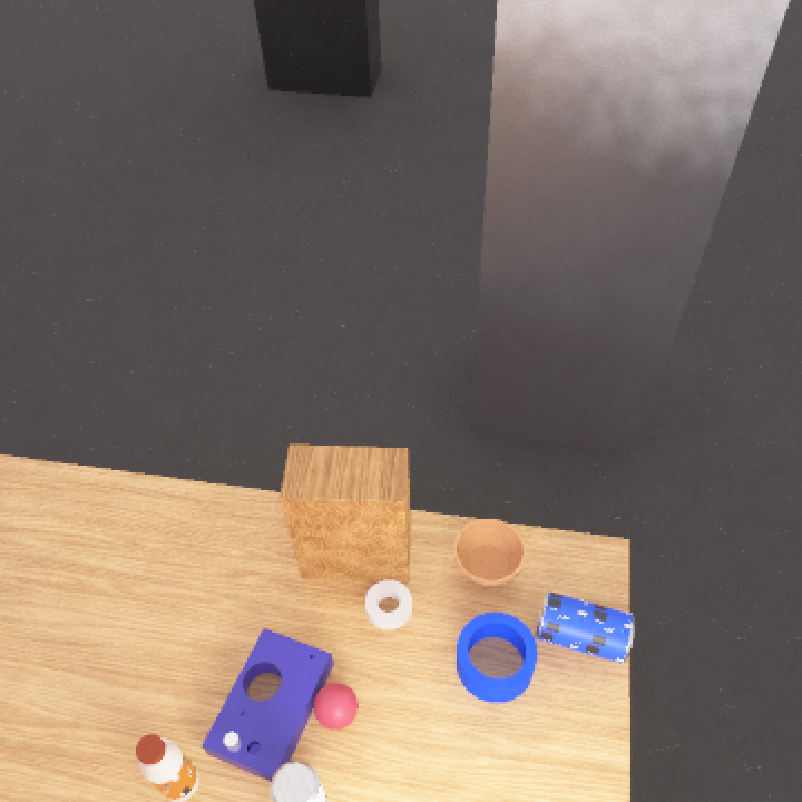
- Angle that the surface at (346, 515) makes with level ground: 90°
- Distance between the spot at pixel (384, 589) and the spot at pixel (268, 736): 248mm
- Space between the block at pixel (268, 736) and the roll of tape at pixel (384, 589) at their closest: 76mm
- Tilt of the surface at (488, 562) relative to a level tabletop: 0°
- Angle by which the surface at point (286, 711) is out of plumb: 89°
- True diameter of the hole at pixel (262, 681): 50mm
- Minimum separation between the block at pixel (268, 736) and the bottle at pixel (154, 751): 20mm
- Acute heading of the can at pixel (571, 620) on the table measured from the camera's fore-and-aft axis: 70°
